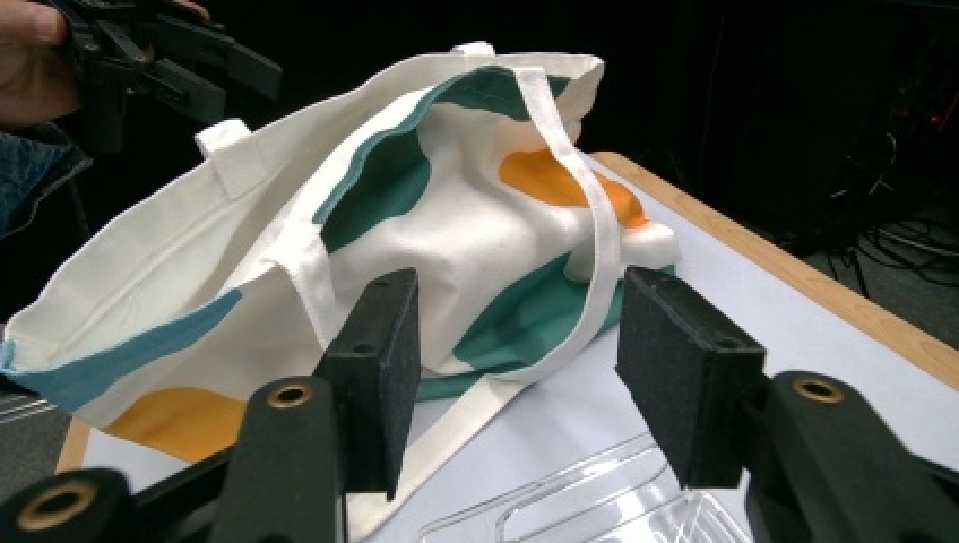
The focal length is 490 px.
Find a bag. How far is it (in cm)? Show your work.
Location: (424, 175)
Edges: (150, 447), (601, 63)
Apparent size = √((601 − 150)² + (447 − 63)²) = 592 px
True size ≈ 38.1 cm
Distance = focal length × true size ÷ apparent size = 490 × 38.1 ÷ 592 = 31.5 cm
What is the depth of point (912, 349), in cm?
34.9
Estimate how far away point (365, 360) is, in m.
0.069
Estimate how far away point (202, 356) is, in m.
0.249
